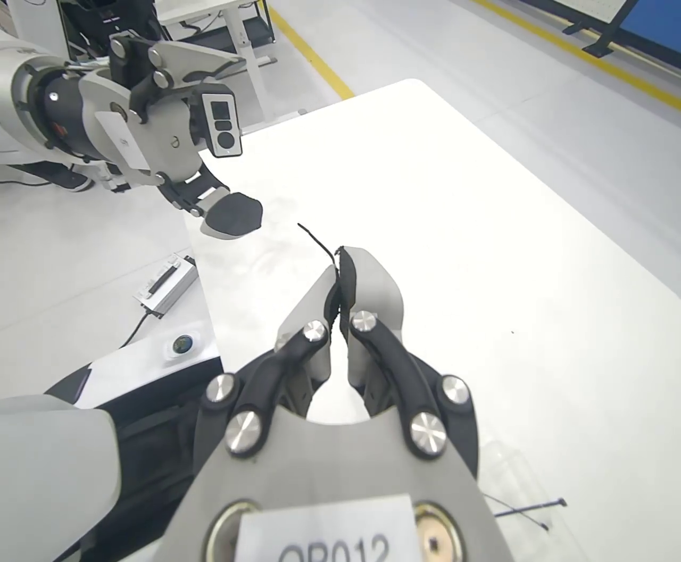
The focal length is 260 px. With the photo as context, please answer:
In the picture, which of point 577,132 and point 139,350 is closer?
point 139,350

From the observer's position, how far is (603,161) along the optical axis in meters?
1.20

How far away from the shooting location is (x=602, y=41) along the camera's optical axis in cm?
150.5

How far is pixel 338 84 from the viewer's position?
5.412 ft

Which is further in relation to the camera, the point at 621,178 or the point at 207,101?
the point at 621,178

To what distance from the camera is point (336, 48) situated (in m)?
1.83

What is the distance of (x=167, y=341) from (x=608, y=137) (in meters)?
2.15

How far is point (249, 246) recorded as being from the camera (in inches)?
15.45

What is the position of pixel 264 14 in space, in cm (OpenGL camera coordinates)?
(-65.5, 203.5, -191.9)

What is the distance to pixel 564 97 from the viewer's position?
55.28 inches

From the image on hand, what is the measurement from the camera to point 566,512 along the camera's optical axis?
24.0 cm

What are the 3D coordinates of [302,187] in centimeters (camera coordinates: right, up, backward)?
(-7.5, 14.4, -44.0)

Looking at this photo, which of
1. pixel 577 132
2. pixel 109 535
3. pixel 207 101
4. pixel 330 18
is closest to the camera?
pixel 207 101

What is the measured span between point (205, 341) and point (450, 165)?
721mm

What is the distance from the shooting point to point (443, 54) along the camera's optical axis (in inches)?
66.22

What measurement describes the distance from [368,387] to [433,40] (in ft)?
8.08

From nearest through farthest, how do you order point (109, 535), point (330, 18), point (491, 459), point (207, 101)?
point (207, 101), point (491, 459), point (109, 535), point (330, 18)

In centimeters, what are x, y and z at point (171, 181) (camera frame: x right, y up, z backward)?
(-13.8, 6.8, -18.9)

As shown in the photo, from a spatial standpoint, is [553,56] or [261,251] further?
[553,56]

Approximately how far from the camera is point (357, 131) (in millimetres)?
495

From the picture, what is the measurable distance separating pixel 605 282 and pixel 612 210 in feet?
3.87

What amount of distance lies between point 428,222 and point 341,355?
0.25m

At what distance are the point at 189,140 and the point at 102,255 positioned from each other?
1582 millimetres
